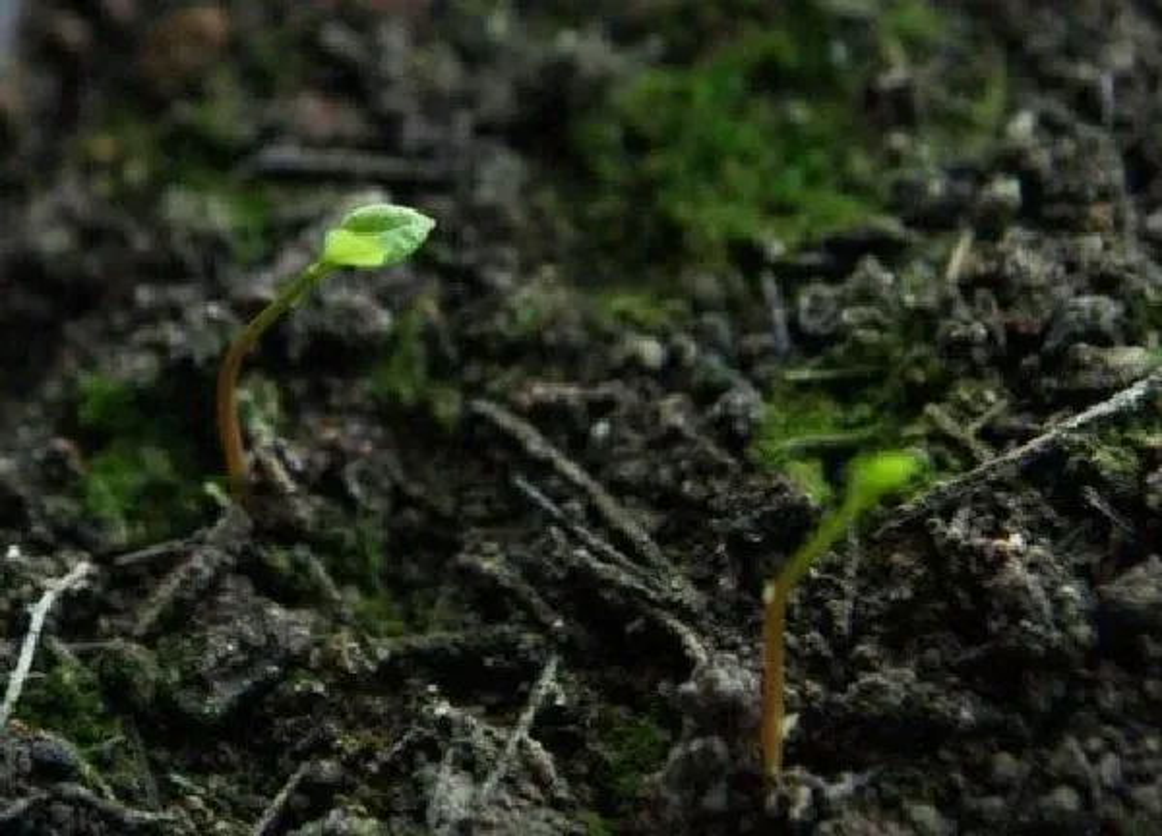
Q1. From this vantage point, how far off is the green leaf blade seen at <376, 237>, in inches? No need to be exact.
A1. 6

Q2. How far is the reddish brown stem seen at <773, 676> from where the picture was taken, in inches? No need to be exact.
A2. 6

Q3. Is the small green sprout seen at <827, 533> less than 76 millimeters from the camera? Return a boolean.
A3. false

